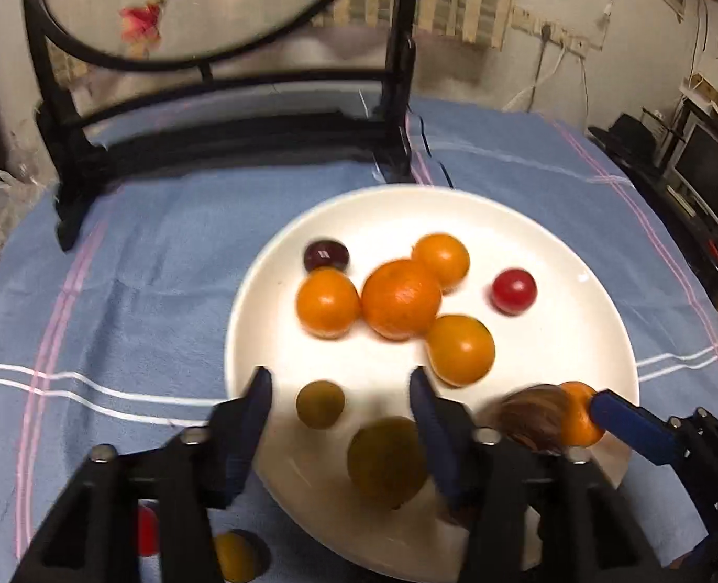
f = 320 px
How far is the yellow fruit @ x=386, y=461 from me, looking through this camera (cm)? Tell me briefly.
Approximately 11.3 cm.
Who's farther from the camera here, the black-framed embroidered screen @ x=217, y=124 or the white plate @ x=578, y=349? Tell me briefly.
The black-framed embroidered screen, I'd say.
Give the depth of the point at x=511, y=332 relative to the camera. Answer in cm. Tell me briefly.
The camera is 19.7 cm from the point at x=511, y=332.
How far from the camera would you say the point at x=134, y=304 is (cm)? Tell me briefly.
About 18.7 cm from the camera.
